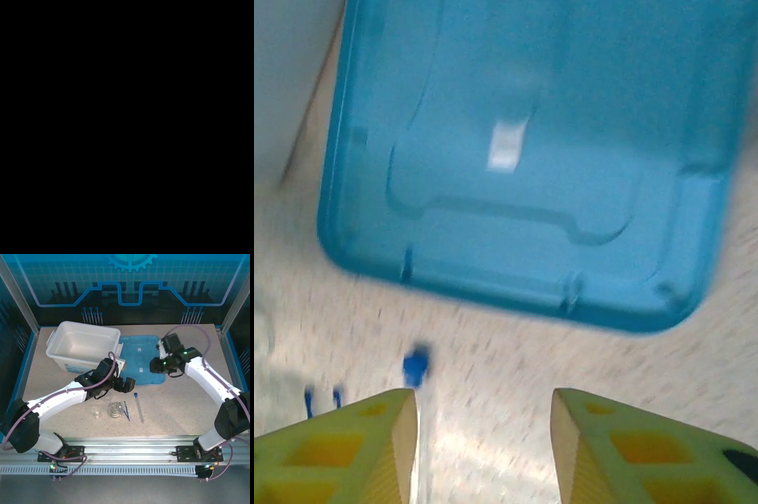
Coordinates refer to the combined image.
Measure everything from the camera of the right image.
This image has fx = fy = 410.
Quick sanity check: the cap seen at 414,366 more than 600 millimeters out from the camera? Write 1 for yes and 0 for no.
0
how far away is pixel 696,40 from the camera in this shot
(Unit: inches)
9.0 inches
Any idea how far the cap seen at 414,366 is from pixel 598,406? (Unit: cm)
20.0 centimeters
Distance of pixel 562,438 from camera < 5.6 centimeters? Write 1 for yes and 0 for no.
0
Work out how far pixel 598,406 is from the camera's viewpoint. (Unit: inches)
3.2 inches
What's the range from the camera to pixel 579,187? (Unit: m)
0.243 meters
